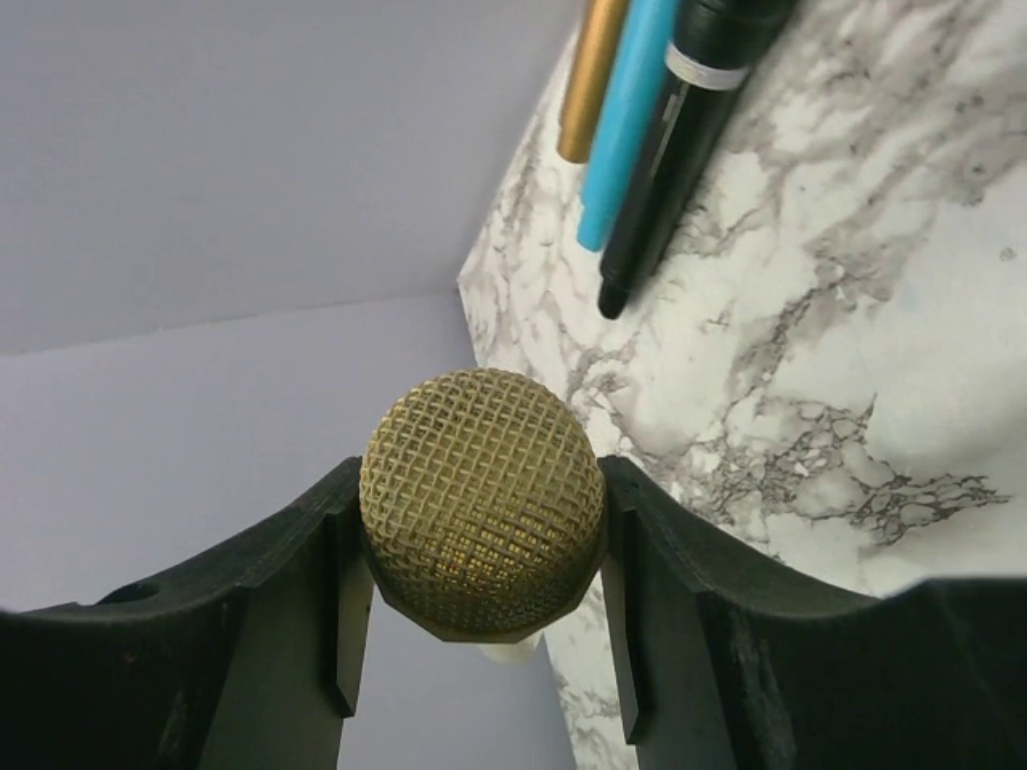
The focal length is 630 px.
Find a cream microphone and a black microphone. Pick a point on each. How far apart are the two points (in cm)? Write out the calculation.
Cream microphone: pixel (483, 496), depth ~ 11.3 cm
Black microphone: pixel (722, 36), depth ~ 25.3 cm
Difference in the image plane ~ 18.5 cm
Depth difference = 25.3 - 11.3 = 14.0 cm
Total distance = sqrt(difference in the image plane**2 + depth difference**2) = sqrt(18.5**2 + 14.0**2) = 23.2 cm
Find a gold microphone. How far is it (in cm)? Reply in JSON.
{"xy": [580, 121], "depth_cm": 38.2}
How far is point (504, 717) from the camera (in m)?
0.707
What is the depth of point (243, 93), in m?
0.408
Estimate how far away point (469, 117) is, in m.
0.489
